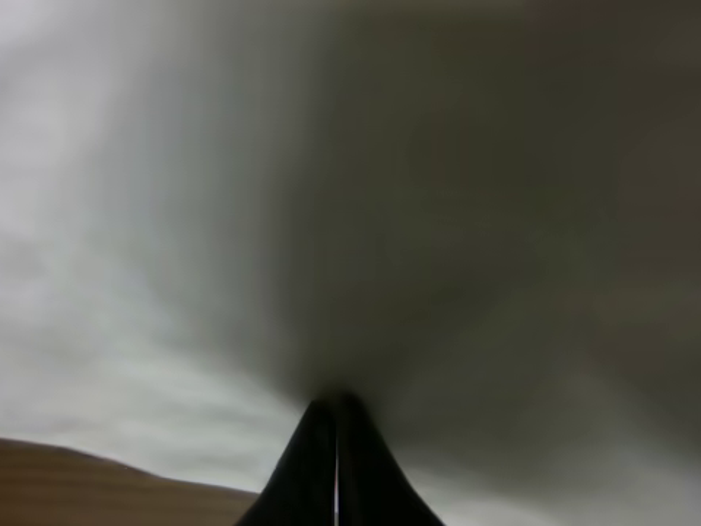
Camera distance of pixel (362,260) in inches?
About 3.4 inches
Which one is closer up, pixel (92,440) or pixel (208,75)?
Pixel (208,75)
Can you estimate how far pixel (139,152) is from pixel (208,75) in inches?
About 0.8 inches
